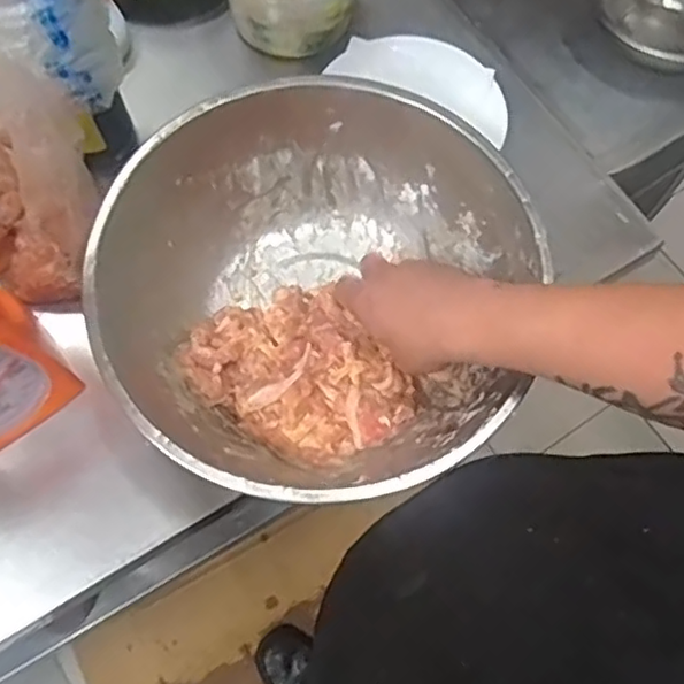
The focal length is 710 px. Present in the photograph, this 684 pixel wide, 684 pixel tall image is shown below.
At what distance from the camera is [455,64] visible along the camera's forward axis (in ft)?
2.32

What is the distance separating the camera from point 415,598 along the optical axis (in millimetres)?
328

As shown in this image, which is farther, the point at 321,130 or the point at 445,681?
the point at 321,130

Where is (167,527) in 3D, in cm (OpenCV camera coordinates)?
(-13.8, 14.6, 56.2)

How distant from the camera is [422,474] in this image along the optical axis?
0.46m

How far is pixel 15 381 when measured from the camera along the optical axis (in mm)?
554

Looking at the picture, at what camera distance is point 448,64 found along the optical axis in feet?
2.32

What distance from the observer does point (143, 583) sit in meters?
1.29

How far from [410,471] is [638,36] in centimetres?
60.6

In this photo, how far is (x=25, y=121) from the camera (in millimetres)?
538

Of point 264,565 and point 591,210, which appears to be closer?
point 591,210

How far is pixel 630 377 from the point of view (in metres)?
0.41

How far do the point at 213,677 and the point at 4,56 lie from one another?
1125 mm

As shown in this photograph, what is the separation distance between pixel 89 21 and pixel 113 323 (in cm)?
23.6

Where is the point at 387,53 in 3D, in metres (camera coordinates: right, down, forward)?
(0.046, -0.291, 0.713)

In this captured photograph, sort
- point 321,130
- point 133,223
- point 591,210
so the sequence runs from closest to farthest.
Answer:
1. point 133,223
2. point 321,130
3. point 591,210

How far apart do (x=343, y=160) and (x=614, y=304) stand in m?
0.30

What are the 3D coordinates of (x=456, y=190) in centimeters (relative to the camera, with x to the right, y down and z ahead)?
(9.5, -12.6, 58.7)

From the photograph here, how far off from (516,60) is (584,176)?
0.763 ft

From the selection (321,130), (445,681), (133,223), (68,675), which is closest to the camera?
(445,681)

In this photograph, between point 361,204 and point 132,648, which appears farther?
point 132,648

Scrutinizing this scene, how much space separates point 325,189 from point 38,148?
9.42 inches

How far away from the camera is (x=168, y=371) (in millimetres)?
559
